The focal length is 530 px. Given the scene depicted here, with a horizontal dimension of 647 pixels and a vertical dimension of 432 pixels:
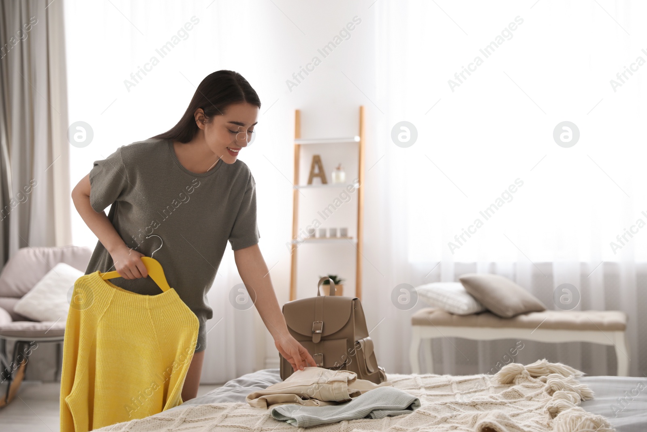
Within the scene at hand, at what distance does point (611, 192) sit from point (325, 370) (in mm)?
2521

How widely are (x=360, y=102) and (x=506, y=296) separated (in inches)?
63.1

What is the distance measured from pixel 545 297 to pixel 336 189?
1.48m

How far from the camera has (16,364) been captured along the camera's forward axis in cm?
312

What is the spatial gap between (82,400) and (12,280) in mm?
2414

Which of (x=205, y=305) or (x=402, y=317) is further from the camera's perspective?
(x=402, y=317)

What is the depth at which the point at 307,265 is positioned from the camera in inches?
143

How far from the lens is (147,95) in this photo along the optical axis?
12.0 feet

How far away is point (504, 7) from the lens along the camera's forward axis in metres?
3.32

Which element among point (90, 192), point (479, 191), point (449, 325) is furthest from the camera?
point (479, 191)

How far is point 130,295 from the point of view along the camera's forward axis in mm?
1299

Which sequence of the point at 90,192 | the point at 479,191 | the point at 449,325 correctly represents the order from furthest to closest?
the point at 479,191, the point at 449,325, the point at 90,192

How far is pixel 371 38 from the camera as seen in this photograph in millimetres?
3539

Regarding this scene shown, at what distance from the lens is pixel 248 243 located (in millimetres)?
1492

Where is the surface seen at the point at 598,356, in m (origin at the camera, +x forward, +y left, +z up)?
(3.01, -1.57, -0.80)

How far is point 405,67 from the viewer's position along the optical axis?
343 centimetres

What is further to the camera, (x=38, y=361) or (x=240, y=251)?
(x=38, y=361)

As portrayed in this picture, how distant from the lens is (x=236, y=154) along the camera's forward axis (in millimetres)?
1413

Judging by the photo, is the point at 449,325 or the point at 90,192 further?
the point at 449,325

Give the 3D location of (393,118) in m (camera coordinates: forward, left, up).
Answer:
(3.45, -0.46, 0.64)

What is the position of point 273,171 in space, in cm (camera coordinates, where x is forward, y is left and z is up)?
(364, 35, 31)

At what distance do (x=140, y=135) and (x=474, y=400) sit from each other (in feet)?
10.1

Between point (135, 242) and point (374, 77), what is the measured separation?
8.15 feet
